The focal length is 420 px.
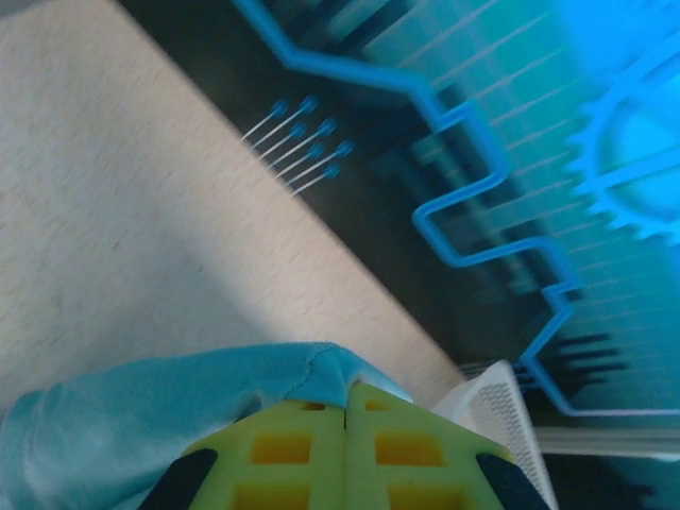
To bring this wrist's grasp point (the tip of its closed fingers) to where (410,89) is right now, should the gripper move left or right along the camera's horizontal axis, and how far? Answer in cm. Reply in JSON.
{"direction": "right", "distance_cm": 8.0}

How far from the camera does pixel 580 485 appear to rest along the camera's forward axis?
0.82 meters

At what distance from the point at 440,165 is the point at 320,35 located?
0.695ft

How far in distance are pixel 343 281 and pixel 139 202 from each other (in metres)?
0.33

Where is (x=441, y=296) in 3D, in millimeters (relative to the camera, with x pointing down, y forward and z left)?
(73, 709, -174)

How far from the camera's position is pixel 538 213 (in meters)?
0.54

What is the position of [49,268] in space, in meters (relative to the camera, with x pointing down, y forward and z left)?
(0.013, 0.378, 0.268)

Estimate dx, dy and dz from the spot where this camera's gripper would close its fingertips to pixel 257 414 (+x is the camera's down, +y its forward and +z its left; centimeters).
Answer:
(-0.5, -1.8, 1.6)

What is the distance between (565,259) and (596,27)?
30.4 cm

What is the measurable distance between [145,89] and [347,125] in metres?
0.25

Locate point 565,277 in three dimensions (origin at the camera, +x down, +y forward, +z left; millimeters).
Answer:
(34, 598, -329)

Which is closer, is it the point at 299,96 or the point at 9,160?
the point at 9,160

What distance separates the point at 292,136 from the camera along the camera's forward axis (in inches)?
22.31

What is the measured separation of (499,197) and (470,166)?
0.06 meters

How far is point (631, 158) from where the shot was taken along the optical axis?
45.2cm

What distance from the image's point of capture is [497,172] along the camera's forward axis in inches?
20.23

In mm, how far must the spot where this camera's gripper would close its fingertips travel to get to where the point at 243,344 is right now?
437

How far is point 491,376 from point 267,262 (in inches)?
18.45

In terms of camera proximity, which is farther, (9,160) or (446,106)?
(446,106)

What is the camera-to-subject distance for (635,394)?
0.73 m

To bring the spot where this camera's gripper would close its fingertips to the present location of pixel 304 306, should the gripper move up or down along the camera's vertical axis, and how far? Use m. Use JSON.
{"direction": "down", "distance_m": 0.041}

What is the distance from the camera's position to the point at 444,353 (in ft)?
2.71

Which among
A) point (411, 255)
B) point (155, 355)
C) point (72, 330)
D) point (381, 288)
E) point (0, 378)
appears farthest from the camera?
point (381, 288)

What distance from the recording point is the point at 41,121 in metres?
0.41

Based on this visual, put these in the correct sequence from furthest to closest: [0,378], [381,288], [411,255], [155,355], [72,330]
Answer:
[381,288]
[411,255]
[155,355]
[72,330]
[0,378]

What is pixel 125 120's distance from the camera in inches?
18.56

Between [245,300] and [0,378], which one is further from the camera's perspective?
[245,300]
